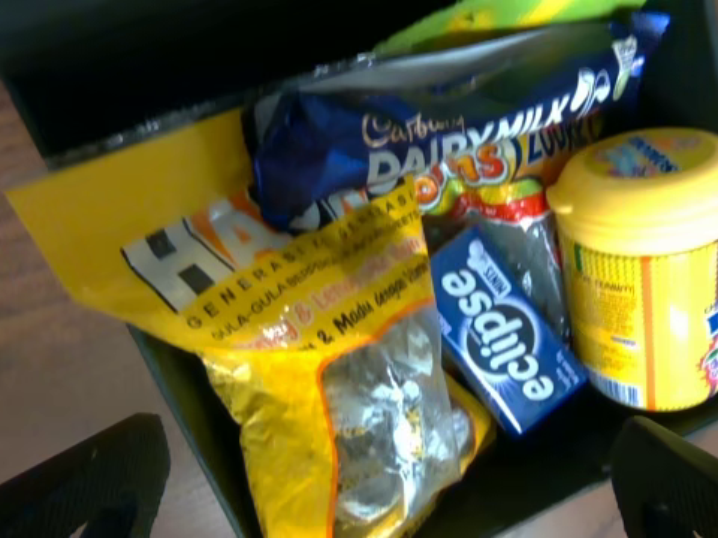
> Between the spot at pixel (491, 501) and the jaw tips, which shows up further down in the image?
In the image, the spot at pixel (491, 501) appears further down.
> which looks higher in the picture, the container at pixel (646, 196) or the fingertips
In the picture, the container at pixel (646, 196) appears higher than the fingertips.
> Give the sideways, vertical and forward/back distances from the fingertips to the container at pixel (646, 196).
It needs 7.7cm right, 2.9cm up and 6.6cm forward.
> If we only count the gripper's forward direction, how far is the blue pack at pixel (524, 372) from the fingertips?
The blue pack at pixel (524, 372): 7.4cm.
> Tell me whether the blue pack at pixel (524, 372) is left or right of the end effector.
Right.
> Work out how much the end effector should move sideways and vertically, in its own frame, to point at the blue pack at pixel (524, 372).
Move 5.2cm right and 4.1cm down.
